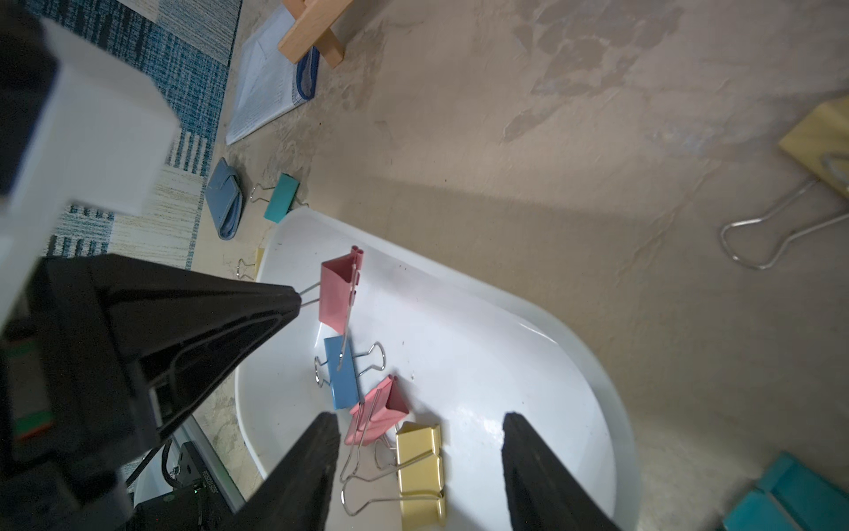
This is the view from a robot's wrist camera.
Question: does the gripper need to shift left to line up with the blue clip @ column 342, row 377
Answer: yes

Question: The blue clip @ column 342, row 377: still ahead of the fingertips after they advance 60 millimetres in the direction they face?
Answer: yes

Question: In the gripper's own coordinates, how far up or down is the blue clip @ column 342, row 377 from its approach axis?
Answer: down: 92 millimetres

